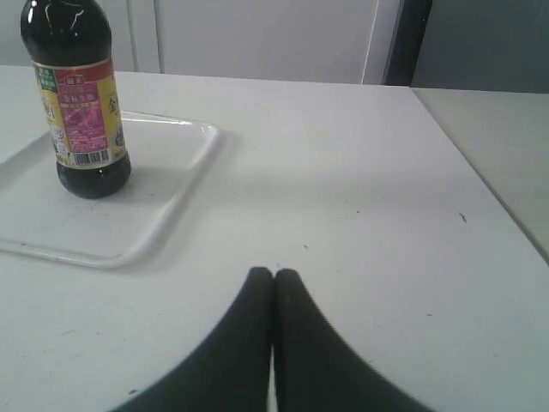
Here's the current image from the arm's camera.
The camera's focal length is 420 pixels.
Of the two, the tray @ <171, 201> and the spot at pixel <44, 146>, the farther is the spot at pixel <44, 146>.
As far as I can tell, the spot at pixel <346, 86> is 719 mm from the camera.
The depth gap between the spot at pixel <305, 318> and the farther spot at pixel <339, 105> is 560 mm.
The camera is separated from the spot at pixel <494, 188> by 477 mm.
